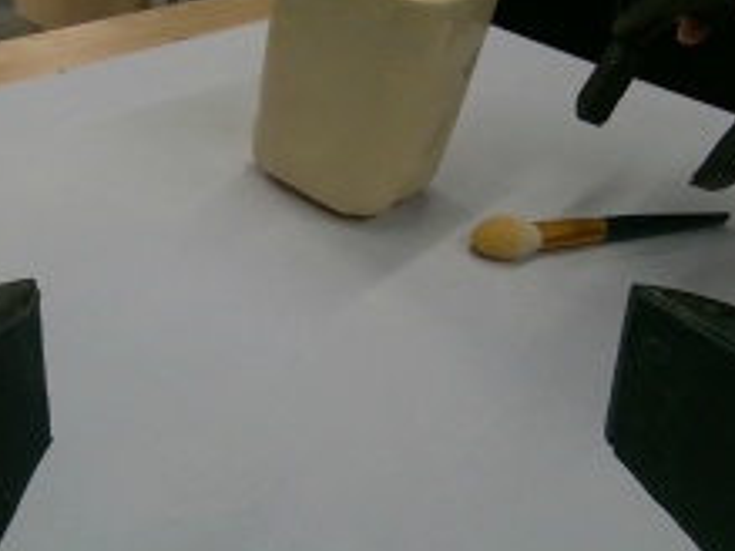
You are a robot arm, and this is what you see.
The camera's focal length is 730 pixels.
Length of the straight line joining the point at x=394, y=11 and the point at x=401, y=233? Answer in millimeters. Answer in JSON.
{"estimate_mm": 109}

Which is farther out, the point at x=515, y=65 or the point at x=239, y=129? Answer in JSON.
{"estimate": "point at x=515, y=65"}

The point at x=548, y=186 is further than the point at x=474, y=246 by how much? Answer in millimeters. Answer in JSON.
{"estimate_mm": 78}

